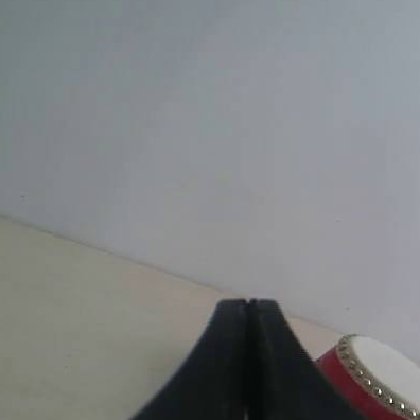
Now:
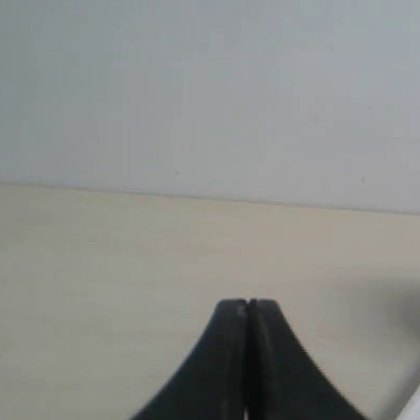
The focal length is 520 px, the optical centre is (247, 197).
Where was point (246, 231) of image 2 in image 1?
[79, 282]
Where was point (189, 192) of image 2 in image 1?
[28, 226]
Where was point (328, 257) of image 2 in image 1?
[154, 326]
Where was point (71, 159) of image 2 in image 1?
out of view
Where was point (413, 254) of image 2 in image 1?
hidden
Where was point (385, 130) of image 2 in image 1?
[239, 218]
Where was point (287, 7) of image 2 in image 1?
[180, 82]
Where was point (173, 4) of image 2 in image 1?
[70, 40]
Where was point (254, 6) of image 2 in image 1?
[149, 70]
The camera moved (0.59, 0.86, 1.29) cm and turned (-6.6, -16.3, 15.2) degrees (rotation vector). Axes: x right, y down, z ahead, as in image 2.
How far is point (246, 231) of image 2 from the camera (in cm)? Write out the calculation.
Same point in image 1: (79, 282)
Lens distortion: small
Corrected for the turn = (79, 282) rotated by (6.6, 16.3, -15.2) degrees = (251, 239)
Disparity in y = 239 − 231 = 8 px, too small to triangulate
Depth by eye ≈ 62.1 cm
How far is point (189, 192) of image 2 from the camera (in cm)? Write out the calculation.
Same point in image 1: (28, 226)
Lens distortion: small
Corrected for the turn = (28, 226) rotated by (6.6, 16.3, -15.2) degrees = (193, 200)
Disparity in y = 200 − 192 = 8 px, too small to triangulate
Depth by eye ≈ 68.6 cm
